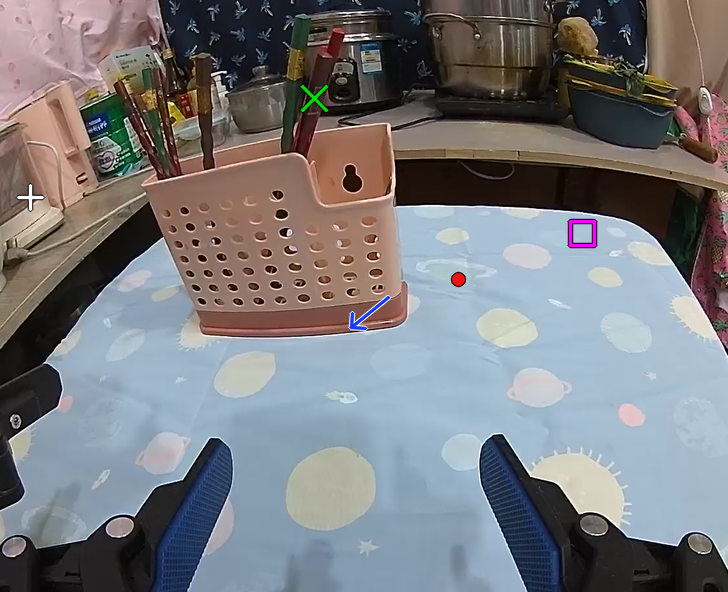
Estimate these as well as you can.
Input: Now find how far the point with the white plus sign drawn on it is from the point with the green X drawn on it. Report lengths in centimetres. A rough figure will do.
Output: 71
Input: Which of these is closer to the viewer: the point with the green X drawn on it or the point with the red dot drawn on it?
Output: point with the green X drawn on it
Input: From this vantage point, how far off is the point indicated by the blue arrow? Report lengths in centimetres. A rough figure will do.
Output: 32
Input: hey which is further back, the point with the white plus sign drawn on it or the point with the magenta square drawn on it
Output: point with the white plus sign drawn on it
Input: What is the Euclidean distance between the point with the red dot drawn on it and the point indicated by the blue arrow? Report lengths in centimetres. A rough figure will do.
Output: 11
